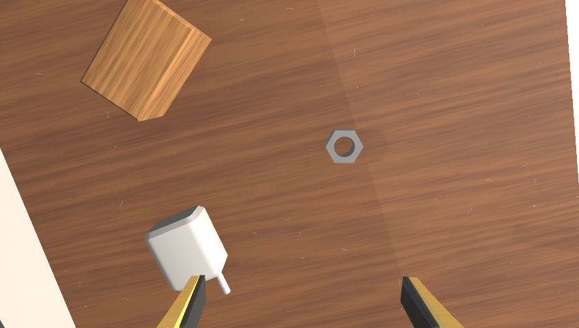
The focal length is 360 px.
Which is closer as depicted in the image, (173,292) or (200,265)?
(200,265)

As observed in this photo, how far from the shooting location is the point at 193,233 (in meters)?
0.202

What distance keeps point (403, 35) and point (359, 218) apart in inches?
4.43

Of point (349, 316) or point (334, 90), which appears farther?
point (349, 316)

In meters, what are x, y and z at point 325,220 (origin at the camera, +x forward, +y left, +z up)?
(0.228, -0.023, -0.036)

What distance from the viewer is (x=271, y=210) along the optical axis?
0.744ft

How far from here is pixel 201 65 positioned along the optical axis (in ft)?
0.682

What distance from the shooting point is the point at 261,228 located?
9.03 inches

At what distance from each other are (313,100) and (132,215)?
0.445 ft

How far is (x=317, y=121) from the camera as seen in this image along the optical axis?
0.705ft

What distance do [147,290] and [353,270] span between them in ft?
0.453

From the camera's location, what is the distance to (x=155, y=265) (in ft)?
0.771

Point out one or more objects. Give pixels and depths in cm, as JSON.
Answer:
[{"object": "nut", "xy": [349, 154], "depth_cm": 21.2}, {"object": "block", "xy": [145, 59], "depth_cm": 17.1}, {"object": "charger", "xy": [188, 248], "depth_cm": 20.4}]

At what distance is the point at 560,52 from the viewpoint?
20.6 cm

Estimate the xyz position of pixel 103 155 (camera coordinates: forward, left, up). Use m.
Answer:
(0.219, 0.115, 0.005)

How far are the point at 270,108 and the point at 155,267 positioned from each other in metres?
0.129

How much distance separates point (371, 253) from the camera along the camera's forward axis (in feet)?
0.765
